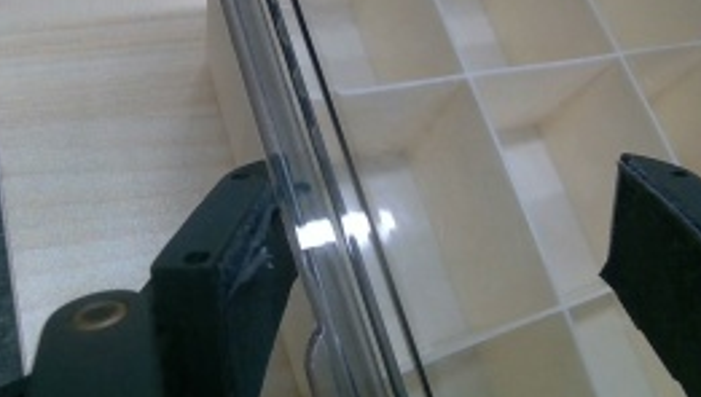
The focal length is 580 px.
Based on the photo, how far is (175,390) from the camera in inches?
2.87

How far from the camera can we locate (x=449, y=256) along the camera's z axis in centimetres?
17.5

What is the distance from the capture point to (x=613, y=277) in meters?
0.099

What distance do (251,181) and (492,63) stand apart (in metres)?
0.146

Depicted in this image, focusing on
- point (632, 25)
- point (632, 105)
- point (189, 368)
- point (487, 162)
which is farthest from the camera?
point (632, 25)

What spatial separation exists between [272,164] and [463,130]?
3.41 inches

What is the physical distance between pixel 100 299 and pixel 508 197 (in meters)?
0.102

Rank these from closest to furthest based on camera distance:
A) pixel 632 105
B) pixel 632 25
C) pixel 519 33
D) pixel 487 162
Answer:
1. pixel 487 162
2. pixel 632 105
3. pixel 519 33
4. pixel 632 25

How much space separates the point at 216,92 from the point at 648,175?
0.131 metres

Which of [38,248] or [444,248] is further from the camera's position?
[444,248]

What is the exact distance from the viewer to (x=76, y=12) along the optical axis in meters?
0.179

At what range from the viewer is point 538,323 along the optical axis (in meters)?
0.143

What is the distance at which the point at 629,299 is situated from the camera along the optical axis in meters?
0.093

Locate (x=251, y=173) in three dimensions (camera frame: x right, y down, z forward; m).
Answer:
(-0.015, -0.004, 0.092)

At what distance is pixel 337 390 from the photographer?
0.247 feet

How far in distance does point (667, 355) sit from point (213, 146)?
134mm

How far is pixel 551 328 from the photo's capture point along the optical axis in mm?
138

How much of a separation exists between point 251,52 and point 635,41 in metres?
0.197

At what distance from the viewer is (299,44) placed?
82 mm

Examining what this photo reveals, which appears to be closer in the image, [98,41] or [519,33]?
[98,41]

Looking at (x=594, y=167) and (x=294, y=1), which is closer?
(x=294, y=1)

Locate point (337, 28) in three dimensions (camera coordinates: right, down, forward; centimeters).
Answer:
(-0.4, -5.9, 19.8)

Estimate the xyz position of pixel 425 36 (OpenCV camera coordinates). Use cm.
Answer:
(2.1, -4.6, 16.2)
